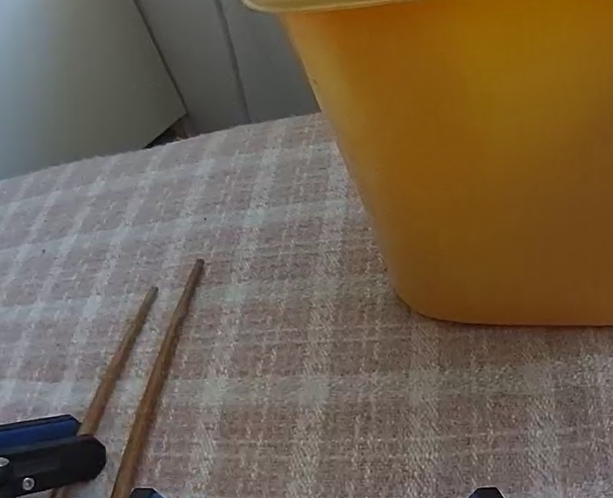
> Tell me which of the yellow plastic tub located at (x=528, y=123) and the spot at (x=72, y=174) sits nearer to the lens.
The yellow plastic tub located at (x=528, y=123).
> Give me the range from the camera to the spot at (x=542, y=346). Roughly is fine.
0.17 metres.
> I'd like the distance from the camera to the spot at (x=270, y=178). Roughly is fine.
0.27 metres.
> distance camera the spot at (x=503, y=357)
Roughly is fine.
0.17 metres.
> distance from camera to the spot at (x=179, y=372)? Roughly is fine.
0.21 metres.
> For this image, is the spot at (x=123, y=108) less than 0.4 metres away from the camera? Answer yes or no.
No.
> Work out how far the spot at (x=165, y=194) is from the camera's viewpoint. Roughly is fine.
0.29 metres.
> Can you measure the yellow plastic tub located at (x=528, y=123) to the spot at (x=72, y=174)? Roughly is fine.
0.30 metres.
